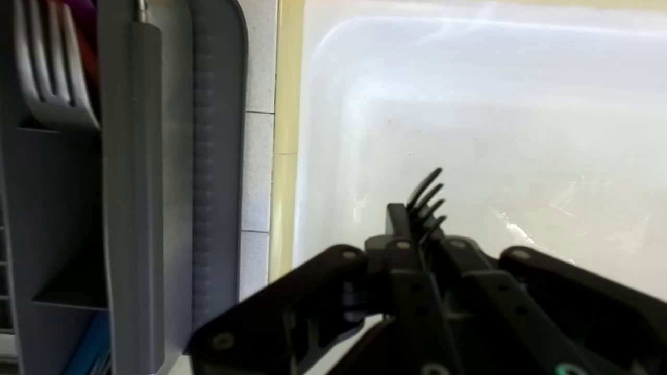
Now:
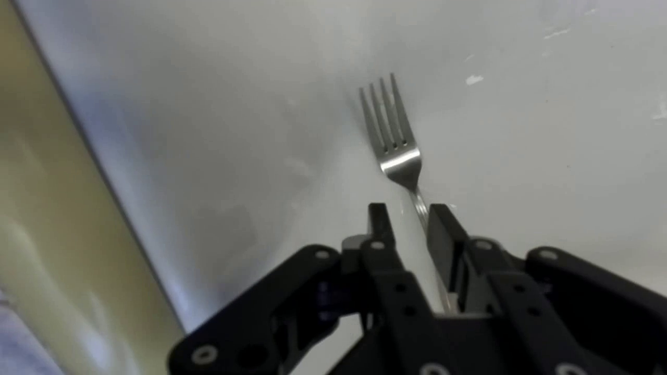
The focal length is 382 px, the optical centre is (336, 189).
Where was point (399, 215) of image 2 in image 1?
hidden
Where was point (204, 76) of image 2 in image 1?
hidden
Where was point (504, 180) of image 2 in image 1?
hidden
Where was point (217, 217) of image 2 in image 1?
hidden
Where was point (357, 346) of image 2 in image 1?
on the gripper
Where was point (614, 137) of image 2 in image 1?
hidden
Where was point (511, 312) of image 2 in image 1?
on the gripper
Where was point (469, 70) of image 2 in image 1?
hidden
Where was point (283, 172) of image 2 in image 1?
hidden
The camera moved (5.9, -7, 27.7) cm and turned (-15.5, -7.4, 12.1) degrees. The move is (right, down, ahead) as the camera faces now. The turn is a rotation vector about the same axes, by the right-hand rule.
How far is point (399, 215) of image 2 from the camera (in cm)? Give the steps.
Same point in image 1: hidden, so can't triangulate
Estimated depth ≈ 26.5 cm
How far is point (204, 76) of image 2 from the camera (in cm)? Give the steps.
Same point in image 1: hidden, so can't triangulate
Estimated depth ≈ 22.7 cm
